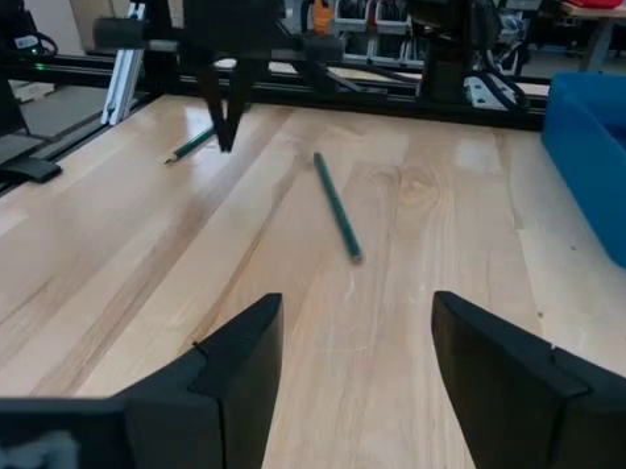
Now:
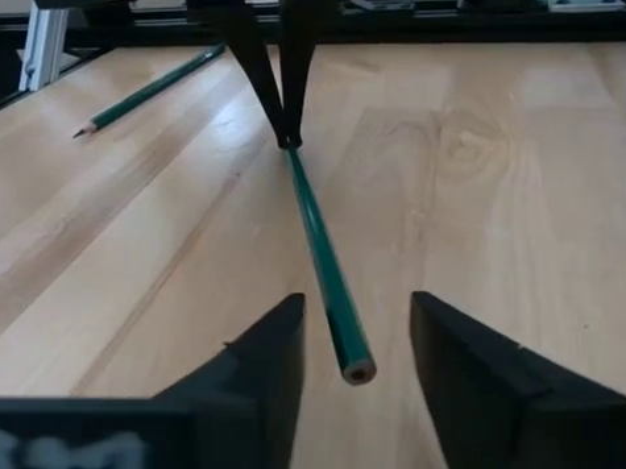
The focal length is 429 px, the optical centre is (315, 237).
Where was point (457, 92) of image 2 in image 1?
[412, 155]
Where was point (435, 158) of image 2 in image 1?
[397, 195]
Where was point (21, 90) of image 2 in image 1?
[103, 123]
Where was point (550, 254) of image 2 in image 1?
[452, 248]
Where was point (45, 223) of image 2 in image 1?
[167, 217]
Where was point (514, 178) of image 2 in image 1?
[440, 209]
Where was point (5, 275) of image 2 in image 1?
[156, 244]
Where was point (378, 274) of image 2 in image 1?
[367, 253]
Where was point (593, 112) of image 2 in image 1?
[489, 174]
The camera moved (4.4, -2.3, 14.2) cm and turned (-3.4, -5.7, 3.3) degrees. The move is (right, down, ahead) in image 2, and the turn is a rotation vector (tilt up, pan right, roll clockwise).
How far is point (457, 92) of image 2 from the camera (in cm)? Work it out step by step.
In image 1: (412, 155)
Lens distortion: small
Without the rotation = (412, 155) rotated by (3.4, 5.7, -3.3) degrees = (454, 119)
Disparity in y = 119 - 92 = 27 px
Pixels from centre = 119 - 237 = -118 px
Depth = (focal length * move down - pixels from centre * move ahead) / disparity = (429 * (-2.3) - (-118) * 14.2) / 27 = (-986.7 - (-1675.6)) / 27 = 688.9 / 27 = 25.5 cm
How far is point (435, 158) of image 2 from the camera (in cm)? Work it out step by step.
In image 1: (397, 195)
Lens distortion: small
Without the rotation = (397, 195) rotated by (3.4, 5.7, -3.3) degrees = (440, 162)
Disparity in x = 440 - 435 = 5 px, too small to triangulate
Depth ≈ 20.9 cm
